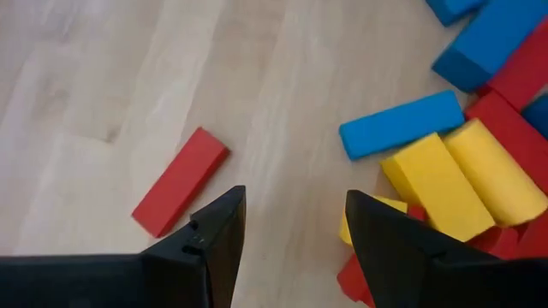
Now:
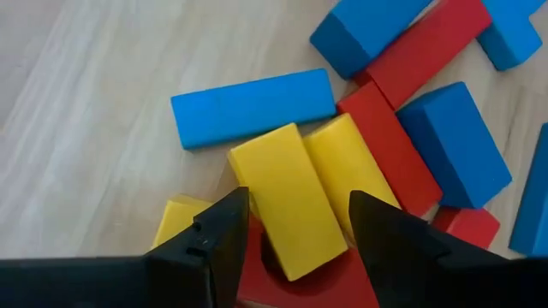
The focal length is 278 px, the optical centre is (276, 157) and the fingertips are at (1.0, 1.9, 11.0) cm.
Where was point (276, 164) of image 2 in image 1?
[427, 164]
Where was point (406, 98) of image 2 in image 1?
[528, 100]
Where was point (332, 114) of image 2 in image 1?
[462, 121]
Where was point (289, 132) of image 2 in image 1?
[434, 138]
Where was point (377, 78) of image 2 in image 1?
[498, 88]
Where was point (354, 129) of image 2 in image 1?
[486, 130]
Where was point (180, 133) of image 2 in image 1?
[347, 149]
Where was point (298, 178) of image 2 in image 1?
[446, 173]
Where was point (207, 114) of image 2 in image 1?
[367, 134]
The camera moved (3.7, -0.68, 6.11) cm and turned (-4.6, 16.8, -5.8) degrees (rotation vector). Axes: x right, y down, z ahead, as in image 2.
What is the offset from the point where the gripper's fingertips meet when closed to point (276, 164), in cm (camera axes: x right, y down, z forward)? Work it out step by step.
Match in image 1: (427, 164)
Lens distortion: small
Corrected for the turn = (427, 164) rotated by (4.6, -16.8, 5.8) degrees = (333, 152)
Parallax in x = 333 - 276 = 57 px
Pixels from centre = 333 - 276 = 57 px
Depth = (focal length * move right - pixels from centre * move ahead) / parallax = (278 * 3.7 - 57 * 6.11) / 57 = (1028.6 - 348.27) / 57 = 680.33 / 57 = 11.9 cm
Right of the camera = (x - centre x) * depth / focal length = (276 - 276) * 11.9 / 278 = 0.0 cm
Down from the camera = (y - centre y) * depth / focal length = (164 - 157) * 11.9 / 278 = 0.3 cm
Offset = (right, down, depth) - fingertips = (0.0, 0.3, 11.9) - (1.0, 1.9, 11.0) = (-1.0, -1.6, 0.9) cm
Between the fingers? no
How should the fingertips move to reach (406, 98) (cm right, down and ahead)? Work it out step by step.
Match in image 1: (528, 100)
Lens distortion: small
Corrected for the turn = (528, 100) rotated by (4.6, -16.8, 5.8) degrees = (415, 107)
Parallax in x = 415 - 406 = 9 px, too small to triangulate
Depth ~ 14.5 cm
Right of the camera = (x - centre x) * depth / focal length = (406 - 276) * 14.5 / 278 = 6.8 cm
Down from the camera = (y - centre y) * depth / focal length = (98 - 157) * 14.5 / 278 = -3.1 cm
Offset = (right, down, depth) - fingertips = (6.8, -3.1, 14.5) - (1.0, 1.9, 11.0) = (5.8, -5.0, 3.5) cm
Between the fingers? no
